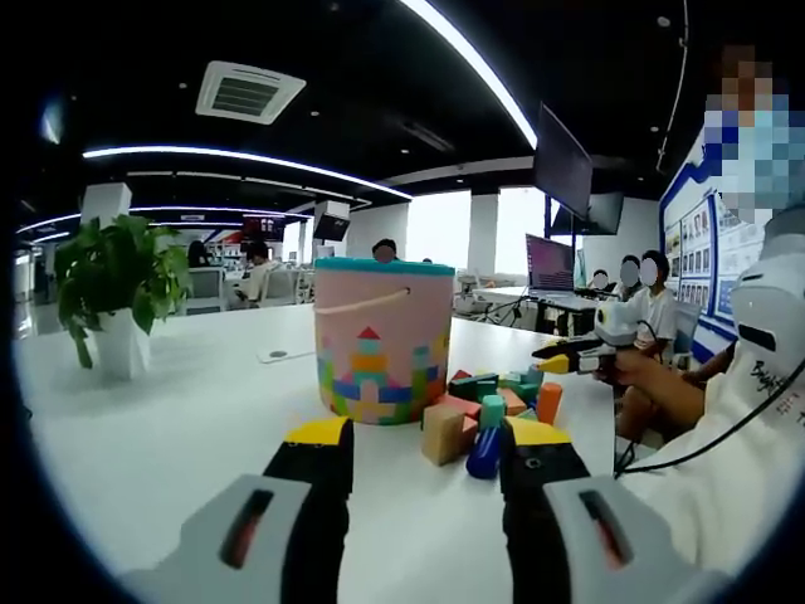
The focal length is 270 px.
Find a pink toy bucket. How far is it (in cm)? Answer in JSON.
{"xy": [384, 315], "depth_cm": 28.8}
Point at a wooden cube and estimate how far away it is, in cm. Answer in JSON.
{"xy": [443, 430], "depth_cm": 23.4}
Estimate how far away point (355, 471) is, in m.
0.221
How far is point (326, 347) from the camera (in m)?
0.314
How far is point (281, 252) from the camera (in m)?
5.768
